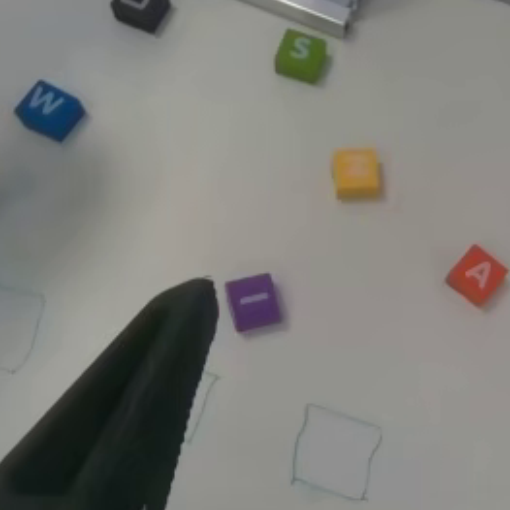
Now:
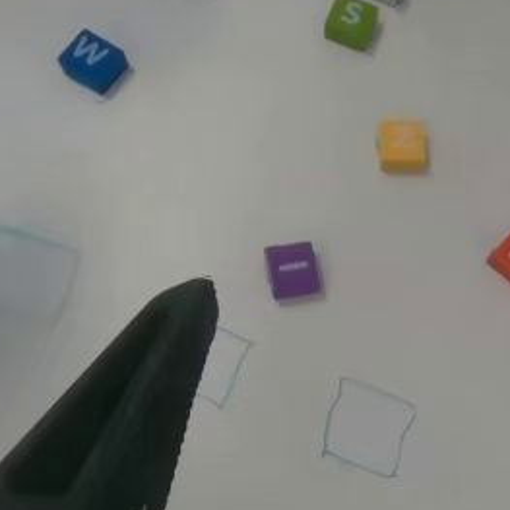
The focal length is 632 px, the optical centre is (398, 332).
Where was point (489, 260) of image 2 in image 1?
[447, 280]
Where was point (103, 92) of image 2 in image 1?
[61, 139]
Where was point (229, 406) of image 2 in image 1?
[197, 439]
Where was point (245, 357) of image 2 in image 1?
[211, 391]
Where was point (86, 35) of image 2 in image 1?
[41, 86]
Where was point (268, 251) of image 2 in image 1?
[229, 285]
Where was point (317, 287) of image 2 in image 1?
[278, 318]
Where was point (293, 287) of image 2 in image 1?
[255, 319]
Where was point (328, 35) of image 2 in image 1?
[279, 70]
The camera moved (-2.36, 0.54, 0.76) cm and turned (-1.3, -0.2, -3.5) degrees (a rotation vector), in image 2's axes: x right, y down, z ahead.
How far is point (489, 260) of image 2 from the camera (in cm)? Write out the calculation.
Match in image 1: (447, 280)
Lens distortion: small
Corrected for the turn = (447, 280) rotated by (1.3, 0.2, 3.5) degrees = (453, 269)
Shift in x = 453 − 489 = -36 px
Pixels from centre = 453 − 398 = 55 px
Depth = (focal length × move right − pixels from centre × move ahead) ÷ shift = (632 × (-2.36) − 55 × 0.76) ÷ (-36) = (-1491.52 − 41.8) ÷ (-36) = -1533.32 ÷ (-36) = 42.6 cm
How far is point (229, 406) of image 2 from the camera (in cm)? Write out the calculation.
Match in image 1: (197, 439)
Lens distortion: small
Corrected for the turn = (197, 439) rotated by (1.3, 0.2, 3.5) degrees = (194, 412)
Shift in x = 194 − 229 = -35 px
Pixels from centre = 194 − 398 = -204 px
Depth = (focal length × move right − pixels from centre × move ahead) ÷ shift = (632 × (-2.36) − (-204) × 0.76) ÷ (-35) = (-1491.52 − (-155.04)) ÷ (-35) = -1336.48 ÷ (-35) = 38.2 cm
